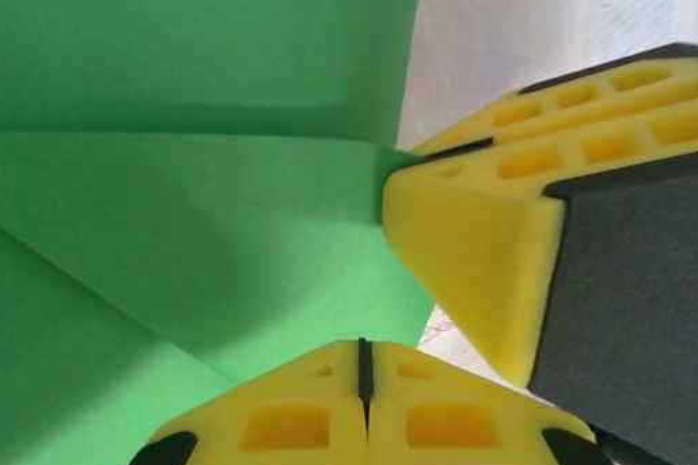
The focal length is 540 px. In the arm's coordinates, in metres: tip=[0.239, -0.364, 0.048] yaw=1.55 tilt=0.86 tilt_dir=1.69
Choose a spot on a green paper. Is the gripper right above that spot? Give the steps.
Green paper: pixel (239, 244)
Going straight down, the gripper lands at: (270, 316)
Offset right in the image ~ -0.005 m
Offset up in the image ~ 0.018 m
Image right, in the arm's axes = (cos(yaw), sin(yaw)) = (cos(1.55), sin(1.55)) = (0.021, 1.000)
Image up, in the arm's axes = (-sin(yaw), cos(yaw)) = (-1.000, 0.021)
Move = offset right * image right + offset up * image up = -0.005 * (0.021, 1.000) + 0.018 * (-1.000, 0.021) = (-0.018, -0.005) m
Goal = tip + move = (0.239, -0.364) + (-0.018, -0.005) = (0.221, -0.369) m
Distance to move = sqrt((-0.018)**2 + (-0.005)**2) = 0.019 m
Lined up (within 0.02 m)? 0.019 < 0.02, so yes
